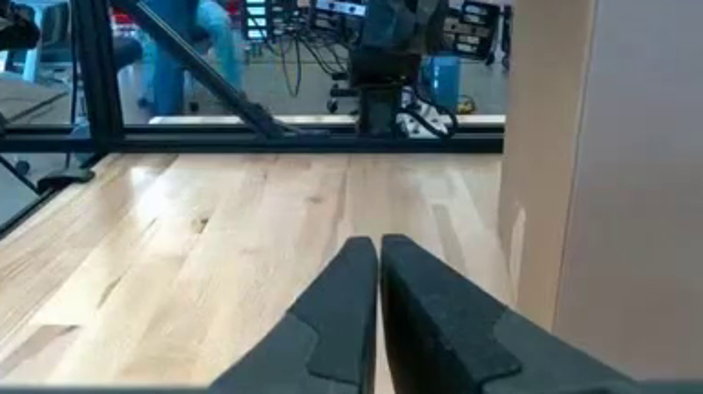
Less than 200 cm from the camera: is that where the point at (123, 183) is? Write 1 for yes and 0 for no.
1

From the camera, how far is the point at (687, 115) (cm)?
Roughly 27.0 cm from the viewpoint.

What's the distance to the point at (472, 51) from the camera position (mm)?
Depth: 610 mm.

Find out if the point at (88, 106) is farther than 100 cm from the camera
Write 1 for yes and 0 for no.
0

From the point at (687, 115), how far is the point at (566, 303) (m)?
Just about 0.109 m.

